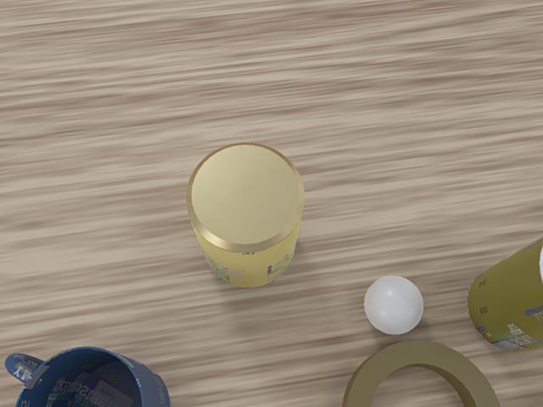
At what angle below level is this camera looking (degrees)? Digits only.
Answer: 69
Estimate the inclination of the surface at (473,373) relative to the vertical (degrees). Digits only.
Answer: 90
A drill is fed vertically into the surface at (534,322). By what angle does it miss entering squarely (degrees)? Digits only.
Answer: 90
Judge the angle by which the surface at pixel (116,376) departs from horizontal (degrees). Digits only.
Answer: 0
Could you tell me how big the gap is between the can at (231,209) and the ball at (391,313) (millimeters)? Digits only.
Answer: 62
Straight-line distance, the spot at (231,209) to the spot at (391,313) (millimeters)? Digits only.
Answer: 140
